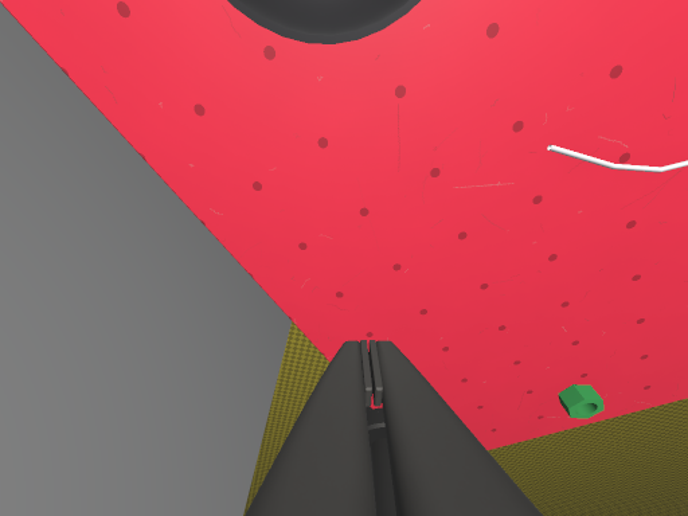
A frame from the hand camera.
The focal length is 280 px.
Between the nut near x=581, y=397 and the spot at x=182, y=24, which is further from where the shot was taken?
I think the nut near x=581, y=397.
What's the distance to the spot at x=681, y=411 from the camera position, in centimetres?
It's 169.6 cm away.
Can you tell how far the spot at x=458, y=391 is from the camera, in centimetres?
29.9 cm, roughly.
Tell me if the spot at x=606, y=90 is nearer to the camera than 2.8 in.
Nope.
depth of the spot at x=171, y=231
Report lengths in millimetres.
That's 628 mm.
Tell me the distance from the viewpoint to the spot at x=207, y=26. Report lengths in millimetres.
The depth is 148 mm.
